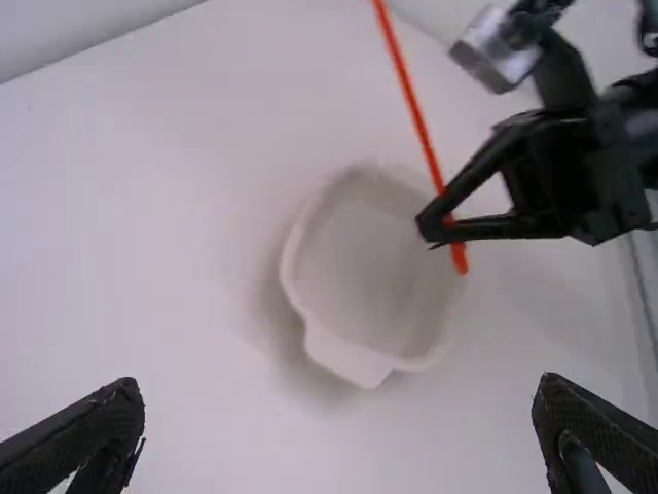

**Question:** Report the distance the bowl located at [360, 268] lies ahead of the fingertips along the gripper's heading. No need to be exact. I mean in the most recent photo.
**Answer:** about 10 in

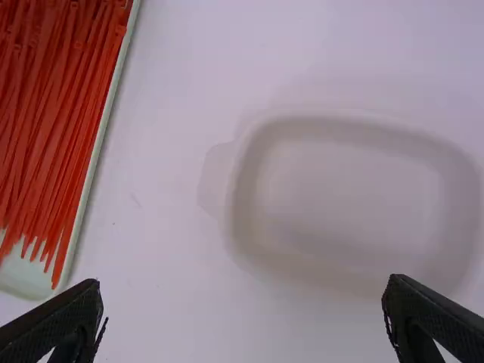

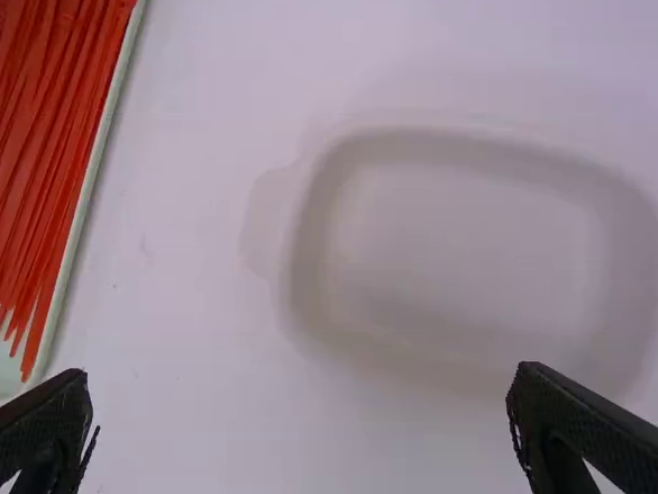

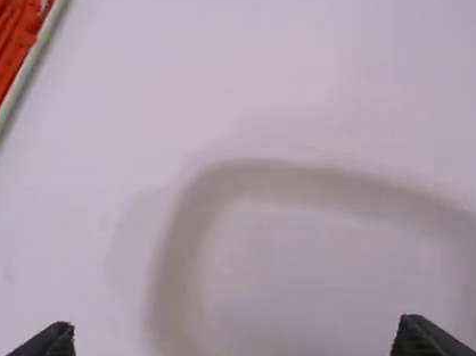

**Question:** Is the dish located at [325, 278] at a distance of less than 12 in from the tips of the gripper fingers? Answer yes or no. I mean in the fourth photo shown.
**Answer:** yes

